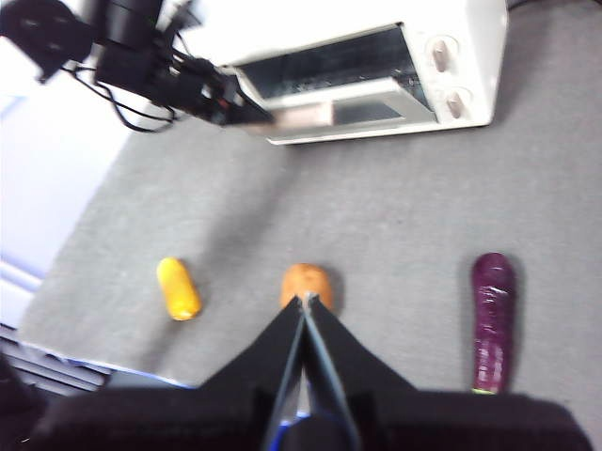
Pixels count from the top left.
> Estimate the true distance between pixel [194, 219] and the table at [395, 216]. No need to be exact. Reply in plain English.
The 3D distance between pixel [194, 219] and the table at [395, 216] comes to 0.39 meters.
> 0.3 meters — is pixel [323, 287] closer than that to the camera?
No
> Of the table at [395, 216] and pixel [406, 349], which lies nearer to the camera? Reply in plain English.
When the table at [395, 216] and pixel [406, 349] are compared by distance to the camera, the closer is pixel [406, 349].
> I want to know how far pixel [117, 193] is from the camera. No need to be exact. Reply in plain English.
Pixel [117, 193] appears at a camera distance of 0.96 meters.
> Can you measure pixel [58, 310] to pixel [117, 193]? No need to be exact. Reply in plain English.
distance from pixel [58, 310] to pixel [117, 193] is roughly 0.28 meters
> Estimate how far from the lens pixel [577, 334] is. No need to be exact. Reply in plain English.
From where the picture was taken, pixel [577, 334] is about 0.41 meters away.
